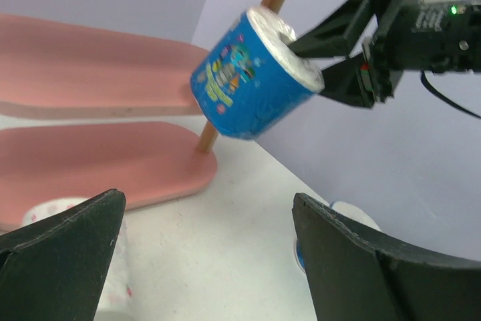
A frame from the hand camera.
Which way must the pink board at <46, 163> move to be centred horizontally in the photo, right or left?
A) left B) right
=> B)
If the gripper moves 0.3 m forward, will its fingertips undershoot the pink board at <46, 163>?
A) No B) Yes
=> A)
